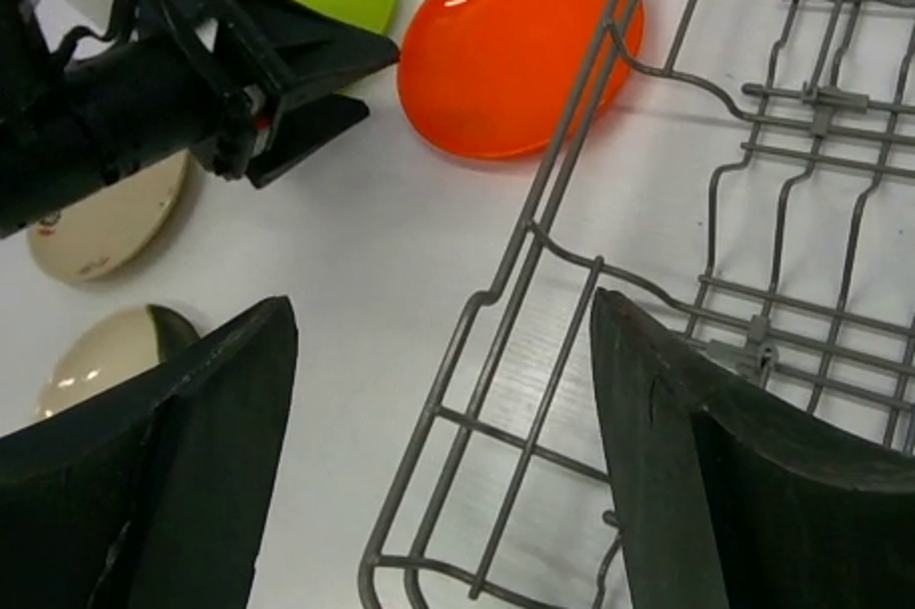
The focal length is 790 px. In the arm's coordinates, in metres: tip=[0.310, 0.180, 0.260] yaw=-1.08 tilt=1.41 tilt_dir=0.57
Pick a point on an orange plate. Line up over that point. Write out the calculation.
Orange plate: pixel (499, 37)
Going straight down, the gripper lands at: (691, 498)
Offset right in the image ≈ -0.072 m
Offset up in the image ≈ 0.266 m
Image right, in the arm's axes = (cos(yaw), sin(yaw)) = (cos(-1.08), sin(-1.08)) = (0.471, -0.882)
Image up, in the arm's axes = (-sin(yaw), cos(yaw)) = (0.882, 0.471)
Move = offset right × image right + offset up × image up = -0.072 × (0.471, -0.882) + 0.266 × (0.882, 0.471) = (0.201, 0.189) m
New position = tip + move = (0.310, 0.180) + (0.201, 0.189) = (0.511, 0.369) m
Distance to move = √(0.201² + 0.189²) = 0.276 m
Lined up already (within 0.02 m)? 0.276 ≥ 0.02, so no
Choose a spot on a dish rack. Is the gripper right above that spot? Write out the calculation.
Dish rack: pixel (851, 167)
Going straight down, the gripper lands at: (691, 498)
Offset right in the image ≈ 0.094 m
Offset up in the image ≈ 0.133 m
Image right, in the arm's axes = (cos(yaw), sin(yaw)) = (cos(-1.08), sin(-1.08)) = (0.471, -0.882)
Image up, in the arm's axes = (-sin(yaw), cos(yaw)) = (0.882, 0.471)
Move = offset right × image right + offset up × image up = 0.094 × (0.471, -0.882) + 0.133 × (0.882, 0.471) = (0.162, -0.020) m
New position = tip + move = (0.310, 0.180) + (0.162, -0.020) = (0.472, 0.160) m
Distance to move = √(0.162² + (-0.020)²) = 0.163 m
Lined up (within 0.02 m)? 0.163 ≥ 0.02, so no
